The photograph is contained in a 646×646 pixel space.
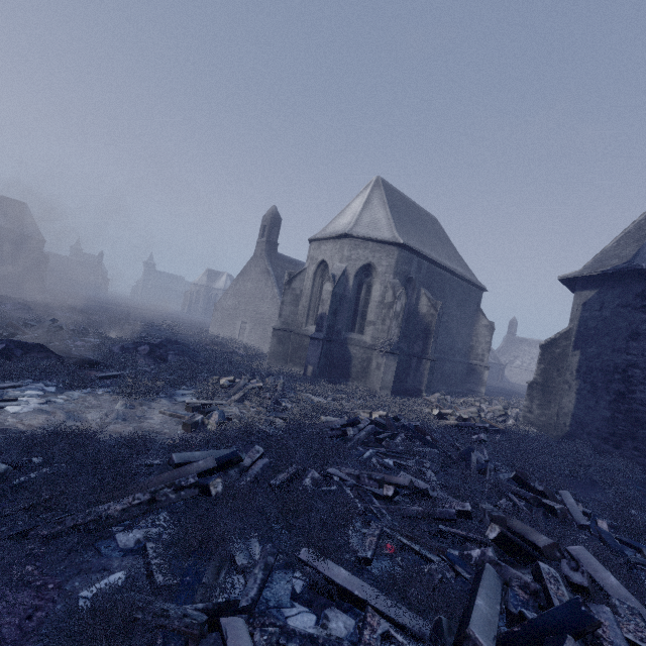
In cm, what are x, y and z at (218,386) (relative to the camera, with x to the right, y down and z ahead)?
(-307, 185, 948)

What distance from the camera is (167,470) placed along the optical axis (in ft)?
15.8

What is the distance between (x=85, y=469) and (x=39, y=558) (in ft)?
4.67

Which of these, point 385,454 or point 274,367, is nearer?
point 385,454

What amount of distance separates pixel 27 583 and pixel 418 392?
52.4ft

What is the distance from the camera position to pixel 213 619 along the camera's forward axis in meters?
2.71

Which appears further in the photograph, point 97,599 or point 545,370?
point 545,370

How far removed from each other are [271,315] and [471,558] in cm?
2277

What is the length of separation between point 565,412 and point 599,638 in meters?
13.6

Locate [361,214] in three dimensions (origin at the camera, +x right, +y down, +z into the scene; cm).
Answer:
(207, -577, 1717)

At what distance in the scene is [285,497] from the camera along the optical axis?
15.7 ft

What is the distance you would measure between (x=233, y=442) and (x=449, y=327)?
55.6ft

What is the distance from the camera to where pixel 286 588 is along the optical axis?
3.31 metres

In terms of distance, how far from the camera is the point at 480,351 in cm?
2222

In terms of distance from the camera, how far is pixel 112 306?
48656mm

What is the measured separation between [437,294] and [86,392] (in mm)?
16979

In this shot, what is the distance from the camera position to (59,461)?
14.8ft

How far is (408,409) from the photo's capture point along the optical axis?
500 inches

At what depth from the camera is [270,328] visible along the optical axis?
25578mm

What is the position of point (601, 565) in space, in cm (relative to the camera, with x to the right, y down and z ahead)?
(346, 302, 402)

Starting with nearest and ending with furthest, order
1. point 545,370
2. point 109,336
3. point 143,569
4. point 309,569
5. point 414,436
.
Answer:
point 143,569 < point 309,569 < point 414,436 < point 545,370 < point 109,336

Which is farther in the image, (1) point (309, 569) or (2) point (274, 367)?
(2) point (274, 367)

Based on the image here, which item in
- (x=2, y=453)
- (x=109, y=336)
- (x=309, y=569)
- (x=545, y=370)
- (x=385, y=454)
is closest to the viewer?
(x=309, y=569)
